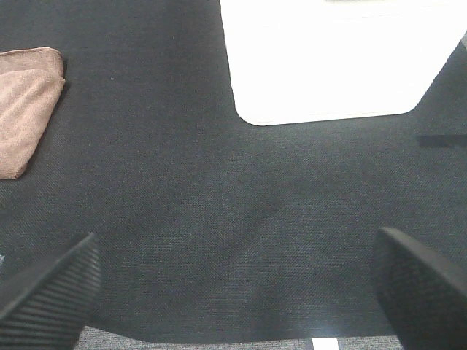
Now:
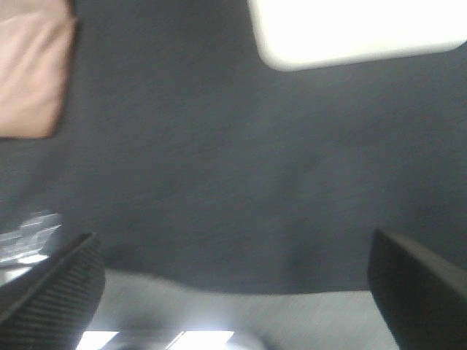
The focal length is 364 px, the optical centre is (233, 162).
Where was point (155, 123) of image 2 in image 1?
[126, 170]
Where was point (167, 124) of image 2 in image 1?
[137, 171]
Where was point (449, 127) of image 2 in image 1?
[394, 184]
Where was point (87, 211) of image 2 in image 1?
[43, 250]
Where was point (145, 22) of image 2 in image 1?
[128, 88]
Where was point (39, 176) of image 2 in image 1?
out of view
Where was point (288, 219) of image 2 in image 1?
[248, 262]
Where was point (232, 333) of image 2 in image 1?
out of view
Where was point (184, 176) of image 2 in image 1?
[148, 218]
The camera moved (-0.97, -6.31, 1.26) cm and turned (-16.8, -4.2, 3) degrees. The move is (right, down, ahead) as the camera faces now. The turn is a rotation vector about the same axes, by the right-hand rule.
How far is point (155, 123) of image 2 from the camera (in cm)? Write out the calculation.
In image 1: (126, 170)
Lens distortion: small
Corrected for the turn = (126, 170) rotated by (16.8, 4.2, -3) degrees = (149, 67)
Parallax in y = 67 - 123 = -56 px
Pixels from centre = 67 - 162 = -95 px
Depth = (focal length * move down - pixels from centre * move ahead) / parallax = (364 * (-6.31) - (-95) * 1.26) / (-56) = (-2296.84 - (-119.7)) / (-56) = -2177.14 / (-56) = 38.9 cm
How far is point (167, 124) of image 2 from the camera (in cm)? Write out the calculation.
In image 1: (137, 171)
Lens distortion: small
Corrected for the turn = (137, 171) rotated by (16.8, 4.2, -3) degrees = (160, 67)
Parallax in y = 67 - 124 = -57 px
Pixels from centre = 67 - 162 = -95 px
Depth = (focal length * move down - pixels from centre * move ahead) / parallax = (364 * (-6.31) - (-95) * 1.26) / (-57) = (-2296.84 - (-119.7)) / (-57) = -2177.14 / (-57) = 38.2 cm
